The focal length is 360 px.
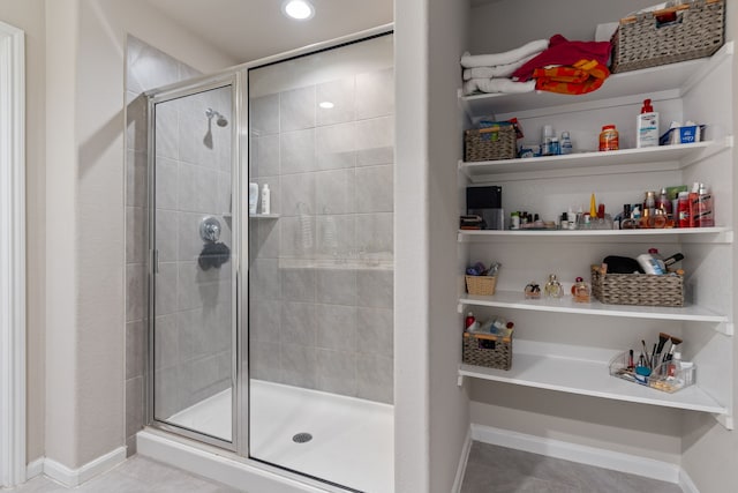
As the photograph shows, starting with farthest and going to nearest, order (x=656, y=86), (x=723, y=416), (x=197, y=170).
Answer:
(x=197, y=170), (x=656, y=86), (x=723, y=416)

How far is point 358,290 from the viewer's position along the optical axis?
2.28 meters

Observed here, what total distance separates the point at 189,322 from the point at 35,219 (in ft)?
2.88

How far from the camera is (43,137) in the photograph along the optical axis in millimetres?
1774

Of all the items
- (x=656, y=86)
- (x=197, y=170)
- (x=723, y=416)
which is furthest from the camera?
(x=197, y=170)

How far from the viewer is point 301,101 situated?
210 centimetres

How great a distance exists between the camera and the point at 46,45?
69.4 inches

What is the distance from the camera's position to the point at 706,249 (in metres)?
1.46

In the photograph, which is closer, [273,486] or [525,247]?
[273,486]

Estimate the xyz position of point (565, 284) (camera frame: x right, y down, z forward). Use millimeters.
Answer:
(1019, 197, 1864)

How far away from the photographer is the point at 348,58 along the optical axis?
1.73 metres

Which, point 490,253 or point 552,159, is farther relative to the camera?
point 490,253

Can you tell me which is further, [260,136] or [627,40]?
[260,136]

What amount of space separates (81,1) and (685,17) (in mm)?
2599

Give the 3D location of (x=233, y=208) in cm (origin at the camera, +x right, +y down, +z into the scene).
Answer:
(-68, -19, 181)

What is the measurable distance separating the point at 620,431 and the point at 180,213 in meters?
2.57

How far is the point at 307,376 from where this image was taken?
2.42 metres

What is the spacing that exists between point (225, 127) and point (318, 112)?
58cm

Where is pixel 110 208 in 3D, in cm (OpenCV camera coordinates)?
(-132, -19, 184)

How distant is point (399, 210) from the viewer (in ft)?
4.07

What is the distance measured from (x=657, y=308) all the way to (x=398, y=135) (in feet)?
4.23

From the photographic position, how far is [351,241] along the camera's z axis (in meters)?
2.25

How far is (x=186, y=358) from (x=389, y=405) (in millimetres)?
1226
